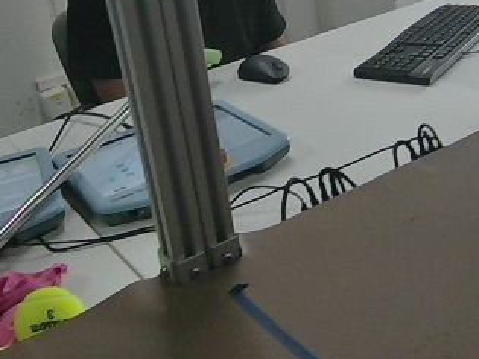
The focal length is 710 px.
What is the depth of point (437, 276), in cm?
56.4
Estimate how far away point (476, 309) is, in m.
0.523
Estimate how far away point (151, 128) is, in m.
0.535
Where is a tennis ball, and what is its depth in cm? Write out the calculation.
Location: (46, 306)
Edge pixels: (15, 321), (73, 295)
Apparent span = √((73 − 15)² + (321 − 295)²) = 64 px
True span ≈ 5.8 cm
Distance from the camera = focal length × true span ÷ apparent span = 710 × 5.8 ÷ 64 = 64.3 cm
